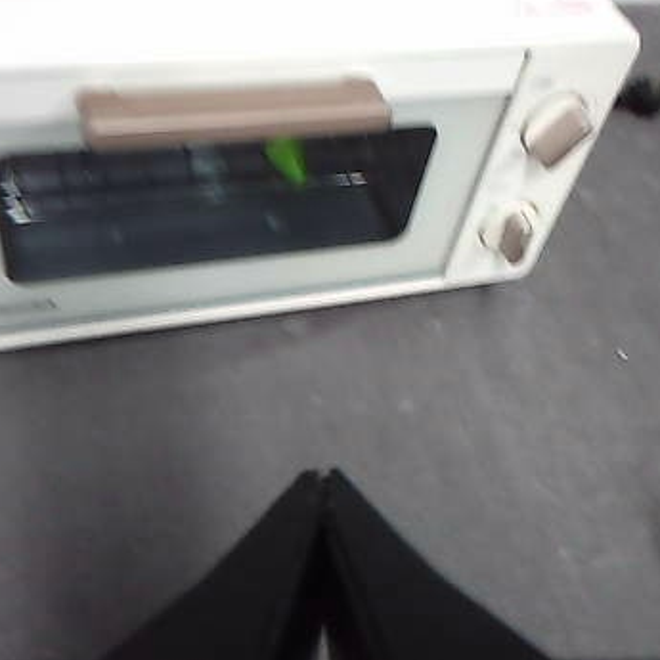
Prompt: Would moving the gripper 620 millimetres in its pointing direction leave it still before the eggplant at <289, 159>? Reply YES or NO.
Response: NO.

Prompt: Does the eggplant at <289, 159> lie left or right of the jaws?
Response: Left.

